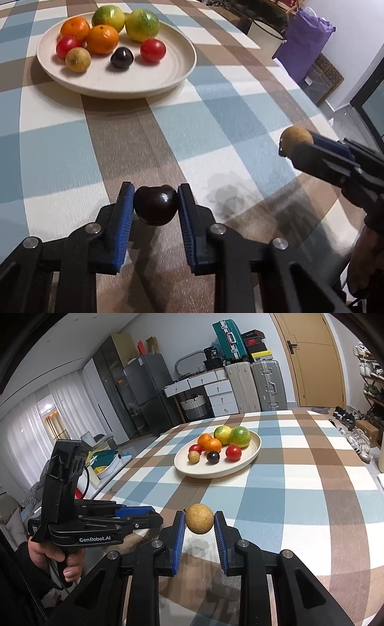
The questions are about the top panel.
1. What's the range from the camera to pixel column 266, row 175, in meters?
0.212 m.
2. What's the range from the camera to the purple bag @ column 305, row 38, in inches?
42.1 in.
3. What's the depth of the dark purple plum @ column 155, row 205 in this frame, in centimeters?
11.9 cm.
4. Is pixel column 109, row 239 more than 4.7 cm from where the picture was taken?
Yes.
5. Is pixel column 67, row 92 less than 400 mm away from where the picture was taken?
Yes.
